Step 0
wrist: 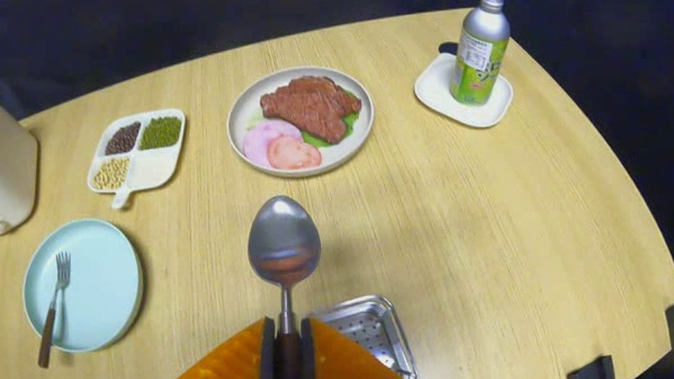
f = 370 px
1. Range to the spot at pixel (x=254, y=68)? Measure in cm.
60.6 cm
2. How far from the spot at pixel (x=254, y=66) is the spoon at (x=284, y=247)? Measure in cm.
54.9 cm
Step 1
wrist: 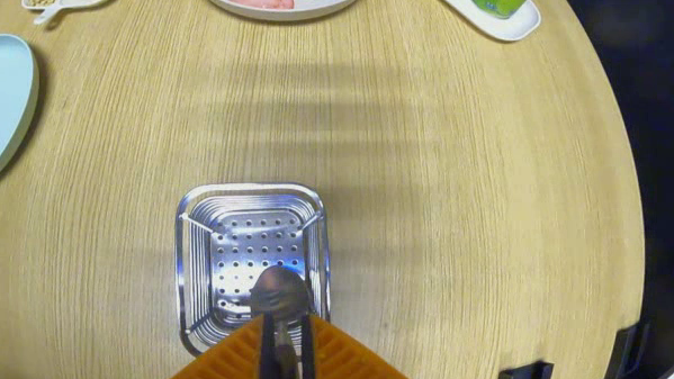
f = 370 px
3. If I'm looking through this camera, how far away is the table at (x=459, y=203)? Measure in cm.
30.4 cm
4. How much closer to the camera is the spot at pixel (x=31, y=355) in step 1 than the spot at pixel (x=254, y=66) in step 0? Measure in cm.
39.7 cm
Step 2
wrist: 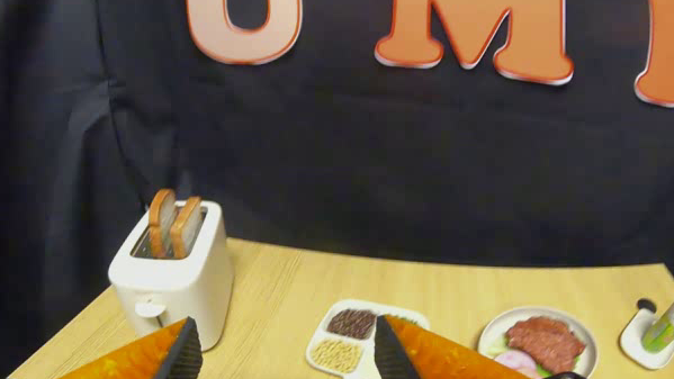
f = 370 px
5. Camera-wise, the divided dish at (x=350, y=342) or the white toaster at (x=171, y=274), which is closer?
the white toaster
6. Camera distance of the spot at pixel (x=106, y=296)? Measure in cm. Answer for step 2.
55.0 cm
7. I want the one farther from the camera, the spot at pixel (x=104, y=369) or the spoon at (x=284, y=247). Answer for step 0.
the spot at pixel (x=104, y=369)
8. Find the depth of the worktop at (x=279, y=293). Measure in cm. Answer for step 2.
61.4 cm
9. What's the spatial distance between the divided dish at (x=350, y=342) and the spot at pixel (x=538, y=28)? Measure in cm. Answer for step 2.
64.4 cm
